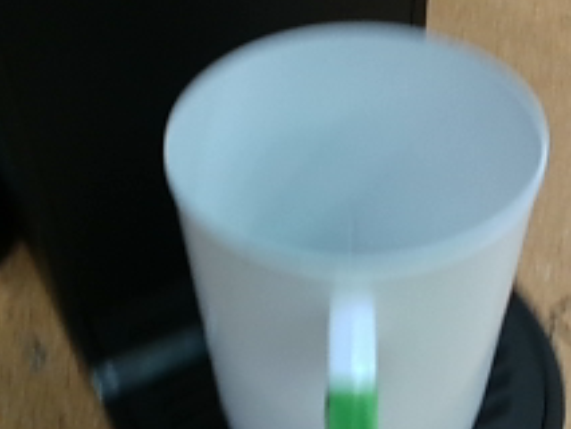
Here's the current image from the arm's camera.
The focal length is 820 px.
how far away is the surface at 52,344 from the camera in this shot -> 0.266 m
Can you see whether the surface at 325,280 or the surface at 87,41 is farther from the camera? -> The surface at 87,41
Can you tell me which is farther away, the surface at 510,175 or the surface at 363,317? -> The surface at 510,175
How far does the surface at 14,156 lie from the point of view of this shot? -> 0.198 m
